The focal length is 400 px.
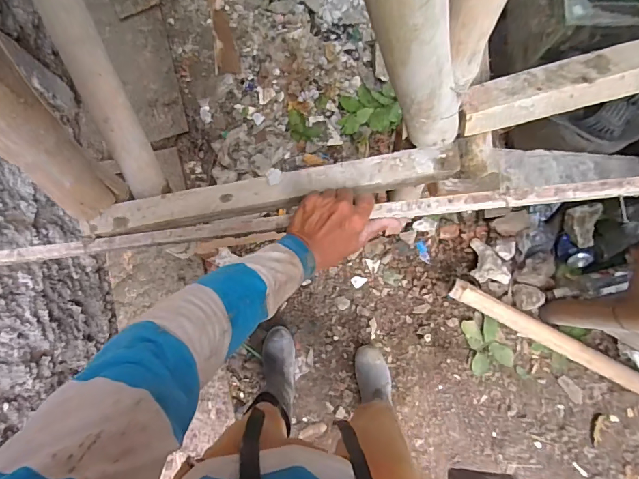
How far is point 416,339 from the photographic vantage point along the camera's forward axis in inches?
51.44

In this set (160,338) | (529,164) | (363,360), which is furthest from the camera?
(363,360)

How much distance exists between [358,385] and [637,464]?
83.8 cm

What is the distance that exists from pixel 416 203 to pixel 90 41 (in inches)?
18.58

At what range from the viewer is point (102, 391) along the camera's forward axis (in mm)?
249

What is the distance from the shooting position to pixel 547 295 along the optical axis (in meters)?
1.334

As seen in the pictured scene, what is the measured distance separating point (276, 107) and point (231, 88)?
0.175 metres

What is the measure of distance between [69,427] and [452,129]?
0.492 metres

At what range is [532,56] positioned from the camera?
1.140m

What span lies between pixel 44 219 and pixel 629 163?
4.982 ft

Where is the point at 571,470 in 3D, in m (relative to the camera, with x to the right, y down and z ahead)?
(0.738, 0.684, 1.262)

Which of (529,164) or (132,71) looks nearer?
(529,164)

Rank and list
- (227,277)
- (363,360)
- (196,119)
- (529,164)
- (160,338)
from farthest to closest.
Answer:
(196,119) > (363,360) > (529,164) > (227,277) > (160,338)

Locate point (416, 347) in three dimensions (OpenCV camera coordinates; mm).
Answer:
(302, 342, 1305)

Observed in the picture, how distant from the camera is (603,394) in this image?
1.302 m

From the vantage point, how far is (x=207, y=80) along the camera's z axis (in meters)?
1.405

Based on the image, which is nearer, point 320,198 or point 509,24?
point 320,198

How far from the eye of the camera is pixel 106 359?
273mm

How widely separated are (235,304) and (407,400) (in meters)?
1.071

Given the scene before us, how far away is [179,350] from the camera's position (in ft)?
0.986

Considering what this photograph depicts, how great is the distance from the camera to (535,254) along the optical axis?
4.250 feet

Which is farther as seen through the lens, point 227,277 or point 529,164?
point 529,164

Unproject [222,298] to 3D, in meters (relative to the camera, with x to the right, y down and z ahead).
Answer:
(-0.094, 0.056, 0.377)
